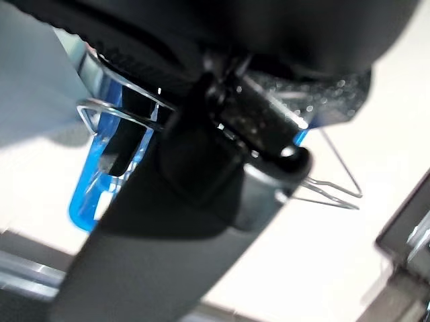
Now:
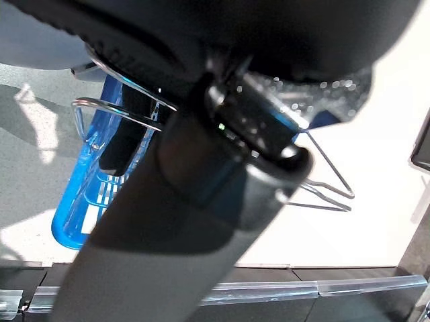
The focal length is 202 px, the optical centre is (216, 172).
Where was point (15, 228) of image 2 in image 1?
out of view
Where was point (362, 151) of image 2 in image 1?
[335, 218]
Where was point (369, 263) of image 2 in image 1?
out of view
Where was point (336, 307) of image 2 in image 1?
out of view
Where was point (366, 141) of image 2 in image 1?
[341, 210]
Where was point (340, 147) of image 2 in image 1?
[317, 207]
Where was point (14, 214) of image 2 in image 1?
out of view
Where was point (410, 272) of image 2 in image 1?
out of view
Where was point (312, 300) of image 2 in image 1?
out of view
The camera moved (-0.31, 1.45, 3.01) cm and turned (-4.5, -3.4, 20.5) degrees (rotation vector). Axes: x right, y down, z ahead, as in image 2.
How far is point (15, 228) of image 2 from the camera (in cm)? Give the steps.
In image 1: out of view, so can't triangulate
Depth by eye ≈ 46.6 cm
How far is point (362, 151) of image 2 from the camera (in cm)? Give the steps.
In image 1: (335, 218)
Lens distortion: small
Corrected for the turn = (335, 218) rotated by (4.5, 3.4, -20.5) degrees = (357, 155)
Parallax in x = 357 − 362 = -5 px, too small to triangulate
Depth by eye ≈ 77.4 cm
